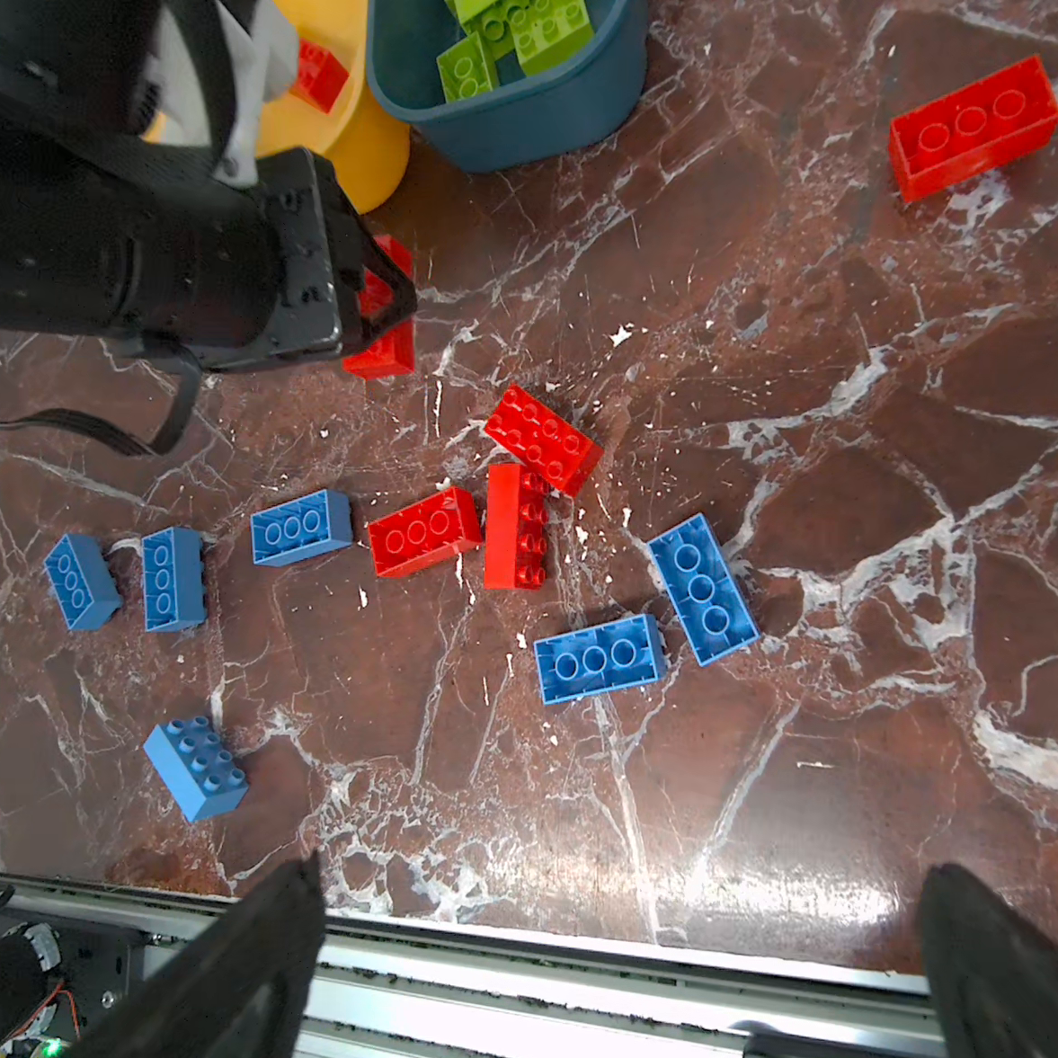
A gripper closing on the red lego at (984, 125) needs an opening of about 3.9 cm.
In terms of distance to the camera, between the side-lying red studded plastic brick at (427, 533) and the red lego at (984, 125) the larger belongs to the side-lying red studded plastic brick.
